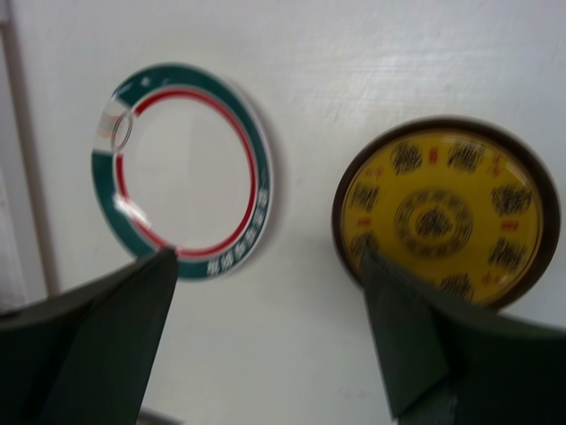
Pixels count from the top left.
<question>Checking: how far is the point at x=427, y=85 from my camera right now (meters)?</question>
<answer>Approximately 0.247 meters</answer>
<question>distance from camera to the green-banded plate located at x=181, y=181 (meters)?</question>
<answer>Approximately 0.339 meters</answer>
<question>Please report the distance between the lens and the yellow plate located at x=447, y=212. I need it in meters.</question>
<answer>Approximately 0.257 meters</answer>
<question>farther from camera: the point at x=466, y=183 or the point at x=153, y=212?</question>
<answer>The point at x=153, y=212</answer>
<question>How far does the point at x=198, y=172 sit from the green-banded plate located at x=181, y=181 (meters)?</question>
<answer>Approximately 0.022 meters</answer>
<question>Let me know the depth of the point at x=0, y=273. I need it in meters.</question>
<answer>Approximately 0.468 meters</answer>
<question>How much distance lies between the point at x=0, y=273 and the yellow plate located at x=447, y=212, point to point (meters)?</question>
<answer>Approximately 0.556 meters</answer>
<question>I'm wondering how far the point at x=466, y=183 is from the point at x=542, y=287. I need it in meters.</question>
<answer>Approximately 0.093 meters</answer>
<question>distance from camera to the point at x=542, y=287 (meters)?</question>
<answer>Approximately 0.247 meters</answer>
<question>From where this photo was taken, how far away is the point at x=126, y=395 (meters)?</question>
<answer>Approximately 0.103 meters</answer>
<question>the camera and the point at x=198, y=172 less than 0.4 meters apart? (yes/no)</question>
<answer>Yes</answer>
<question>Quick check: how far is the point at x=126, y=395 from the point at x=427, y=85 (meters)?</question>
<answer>Approximately 0.255 meters</answer>
